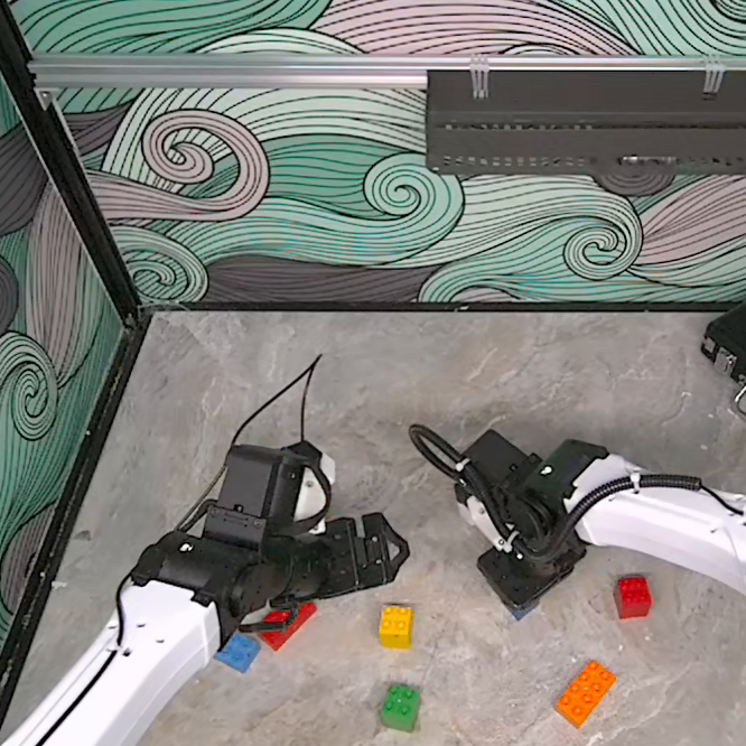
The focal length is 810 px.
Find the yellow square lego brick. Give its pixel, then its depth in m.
(397, 624), 0.880 m
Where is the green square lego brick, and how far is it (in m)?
(400, 705), 0.822 m
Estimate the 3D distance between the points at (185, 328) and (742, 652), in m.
0.88
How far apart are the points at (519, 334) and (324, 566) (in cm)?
57.4
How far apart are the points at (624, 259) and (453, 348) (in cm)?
29.3
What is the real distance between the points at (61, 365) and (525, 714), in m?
0.75
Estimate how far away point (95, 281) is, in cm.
119.3
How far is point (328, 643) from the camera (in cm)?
91.2
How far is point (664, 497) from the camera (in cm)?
60.9
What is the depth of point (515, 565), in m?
0.81
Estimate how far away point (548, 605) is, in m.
0.94
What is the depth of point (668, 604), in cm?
93.7
